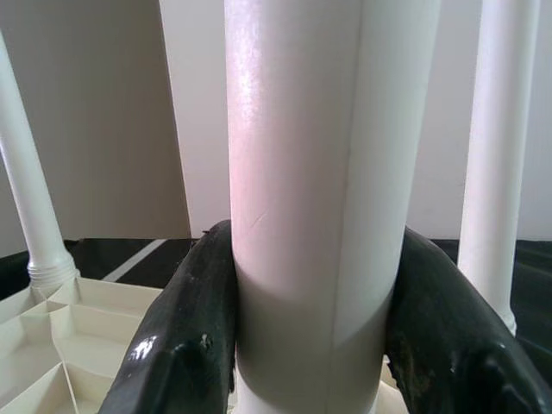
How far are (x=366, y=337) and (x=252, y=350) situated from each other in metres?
0.024

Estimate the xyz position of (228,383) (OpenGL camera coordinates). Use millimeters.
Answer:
(-9, -34, -66)

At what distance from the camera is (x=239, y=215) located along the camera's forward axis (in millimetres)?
68

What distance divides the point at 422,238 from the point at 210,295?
0.046 meters

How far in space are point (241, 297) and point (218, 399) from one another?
1.9cm

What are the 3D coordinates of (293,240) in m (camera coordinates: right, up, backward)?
(0.003, -0.007, -0.061)

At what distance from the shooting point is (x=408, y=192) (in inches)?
2.59

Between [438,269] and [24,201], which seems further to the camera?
[24,201]

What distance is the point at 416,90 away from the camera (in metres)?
0.060

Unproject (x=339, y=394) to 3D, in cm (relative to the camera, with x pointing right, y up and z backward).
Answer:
(1.3, -4.0, -7.3)

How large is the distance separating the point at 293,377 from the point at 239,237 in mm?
31

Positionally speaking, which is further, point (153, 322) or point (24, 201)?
point (24, 201)

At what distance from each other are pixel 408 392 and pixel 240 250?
1.60 inches

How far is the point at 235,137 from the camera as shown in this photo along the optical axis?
0.215 ft

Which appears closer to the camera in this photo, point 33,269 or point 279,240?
point 279,240

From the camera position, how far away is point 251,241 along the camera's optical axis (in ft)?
0.216

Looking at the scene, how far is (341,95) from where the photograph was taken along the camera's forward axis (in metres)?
0.055

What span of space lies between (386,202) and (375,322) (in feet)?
0.080

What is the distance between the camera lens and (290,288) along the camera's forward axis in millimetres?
64

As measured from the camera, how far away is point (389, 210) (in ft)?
0.205

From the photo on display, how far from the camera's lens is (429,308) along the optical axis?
2.40 inches
